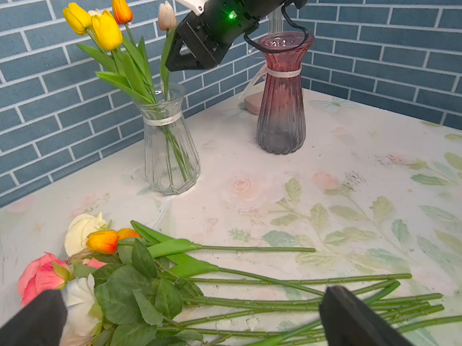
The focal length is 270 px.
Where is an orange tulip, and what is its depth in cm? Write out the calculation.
Position in the image: (101, 241)
Edges: (87, 238), (117, 243)
Size in pixels = √((117 - 87)² + (243 - 238)²) = 30 px
Physical size ≈ 4.2 cm
Depth = focal length × physical size / size in pixels = 270 × 4.2 / 30 = 37.8 cm
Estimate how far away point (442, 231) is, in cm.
39.0
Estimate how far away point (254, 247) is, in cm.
40.3
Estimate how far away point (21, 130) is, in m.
0.559
